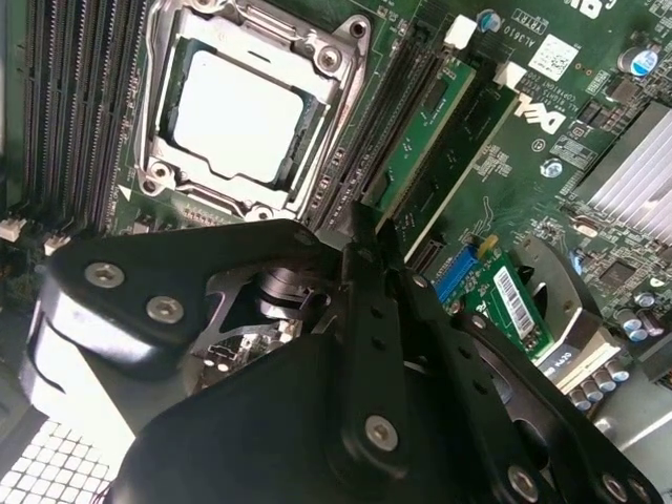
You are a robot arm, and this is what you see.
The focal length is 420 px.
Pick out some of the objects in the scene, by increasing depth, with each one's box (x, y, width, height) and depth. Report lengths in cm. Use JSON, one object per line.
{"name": "cylindrical capacitor", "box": [617, 46, 41, 32], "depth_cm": 13.8}
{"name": "green computer motherboard", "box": [4, 0, 668, 318], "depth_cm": 14.9}
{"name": "silver metal heatsink", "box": [575, 103, 97, 143], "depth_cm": 15.4}
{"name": "black memory slot", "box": [92, 1, 54, 231], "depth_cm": 15.4}
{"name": "black memory slot", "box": [54, 0, 29, 226], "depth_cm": 16.0}
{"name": "small green circuit board", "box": [445, 248, 109, 113], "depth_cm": 16.1}
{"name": "black memory slot", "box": [25, 0, 23, 207], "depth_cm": 17.6}
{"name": "black memory slot", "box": [43, 0, 24, 210], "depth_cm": 18.0}
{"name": "cylindrical capacitor", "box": [637, 310, 29, 27], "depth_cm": 19.4}
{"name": "cylindrical capacitor", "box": [614, 309, 29, 24], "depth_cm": 19.6}
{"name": "cylindrical capacitor", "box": [633, 292, 22, 16], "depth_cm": 19.7}
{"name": "cylindrical capacitor", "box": [627, 329, 21, 13], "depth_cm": 20.0}
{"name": "cylindrical capacitor", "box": [605, 360, 25, 23], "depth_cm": 21.4}
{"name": "cylindrical capacitor", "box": [592, 370, 24, 23], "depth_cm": 21.9}
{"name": "cylindrical capacitor", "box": [581, 379, 23, 24], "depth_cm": 22.5}
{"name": "cylindrical capacitor", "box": [569, 388, 22, 24], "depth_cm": 22.9}

